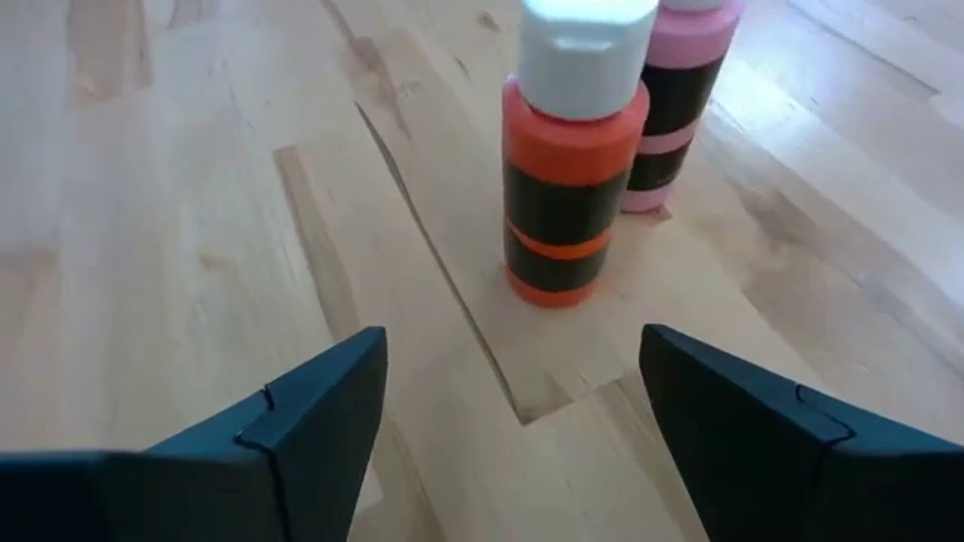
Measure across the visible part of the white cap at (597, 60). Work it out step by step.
Physical size ≈ 2.4 cm
Edges: (520, 60), (643, 60)
Size in pixels = 643 - 520 = 123 px
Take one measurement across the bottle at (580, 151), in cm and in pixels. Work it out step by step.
Physical size ≈ 3.0 cm
Edges: (503, 145), (633, 156)
Size in pixels = sqrt((633 - 503)^2 + (156 - 145)^2) = 130 px
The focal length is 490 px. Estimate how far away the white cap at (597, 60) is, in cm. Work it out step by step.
Depth = focal length * physical size / size in pixels = 490 * 2.4 / 123 = 9.6 cm
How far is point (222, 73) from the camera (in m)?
0.251
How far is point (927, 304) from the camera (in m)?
0.159
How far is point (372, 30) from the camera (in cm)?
26.5
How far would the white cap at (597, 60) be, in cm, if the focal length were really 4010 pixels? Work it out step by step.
Depth = focal length * physical size / size in pixels = 4010 * 2.4 / 123 = 78.2 cm
